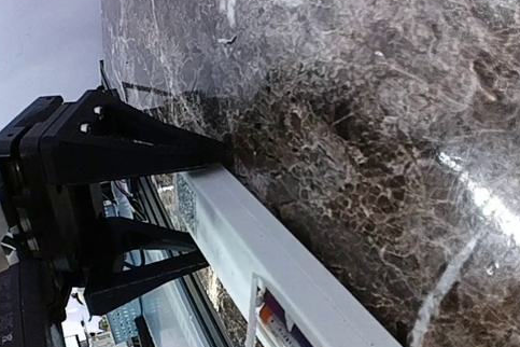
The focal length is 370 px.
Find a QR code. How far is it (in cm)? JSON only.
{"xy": [185, 194], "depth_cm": 17.3}
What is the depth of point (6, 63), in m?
0.53
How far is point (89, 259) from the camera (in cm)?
18.7
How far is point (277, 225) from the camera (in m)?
0.13
